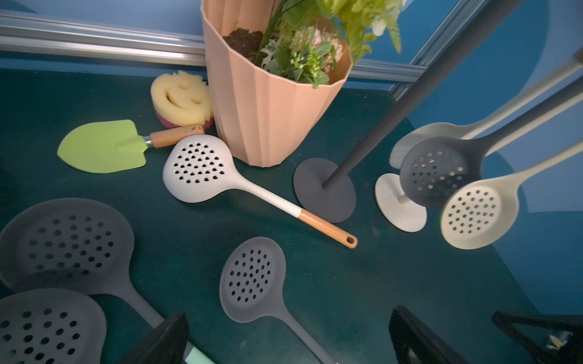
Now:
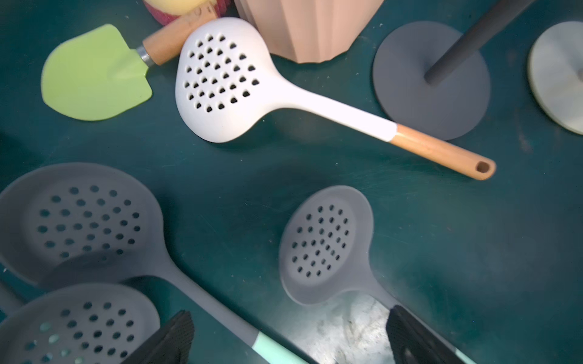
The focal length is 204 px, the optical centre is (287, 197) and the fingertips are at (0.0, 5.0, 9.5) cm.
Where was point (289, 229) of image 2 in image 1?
[229, 261]
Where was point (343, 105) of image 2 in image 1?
[272, 193]
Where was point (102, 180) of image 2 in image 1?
[97, 214]
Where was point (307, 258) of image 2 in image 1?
[239, 285]
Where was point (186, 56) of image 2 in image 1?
[179, 149]
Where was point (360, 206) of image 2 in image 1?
[278, 254]
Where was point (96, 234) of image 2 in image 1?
[73, 254]
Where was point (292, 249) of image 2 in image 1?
[230, 276]
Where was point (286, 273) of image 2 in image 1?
[224, 295]
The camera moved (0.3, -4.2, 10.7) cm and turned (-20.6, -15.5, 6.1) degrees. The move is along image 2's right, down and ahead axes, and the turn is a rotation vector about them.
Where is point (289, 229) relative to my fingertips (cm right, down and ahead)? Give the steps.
In image 1: (229, 261)
Lens distortion: small, but non-square pixels can throw off triangulation
Estimated depth ≈ 16.3 cm
Right of the camera ≈ 0.2 cm
Down from the camera ≈ 2.4 cm
Offset = (right, down, depth) - fingertips = (0.2, 2.4, 16.3) - (0.0, 5.0, 9.5) = (0.2, -2.6, 6.8) cm
Between the fingers? no
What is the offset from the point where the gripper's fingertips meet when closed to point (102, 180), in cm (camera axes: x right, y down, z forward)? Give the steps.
In image 1: (97, 214)
Lens distortion: small
With the camera's turn undone = (97, 214) rotated by (20.6, 15.5, -6.1) degrees = (178, 157)
Disparity in x = 178 - 102 = 76 px
Pixels from centre = 178 - 287 = -109 px
Depth = (focal length × move right - pixels from centre × move ahead) / disparity = (204 × 0.3 - (-109) × 10.7) / 76 = (61.2 - (-1166.3)) / 76 = 1227.5 / 76 = 16.2 cm
Right of the camera = (x - centre x) × depth / focal length = (102 - 287) × 16.2 / 204 = -14.7 cm
Down from the camera = (y - centre y) × depth / focal length = (180 - 197) × 16.2 / 204 = -1.3 cm
Offset = (right, down, depth) - fingertips = (-14.7, -1.3, 16.2) - (0.0, 5.0, 9.5) = (-14.7, -6.3, 6.7) cm
Between the fingers? no
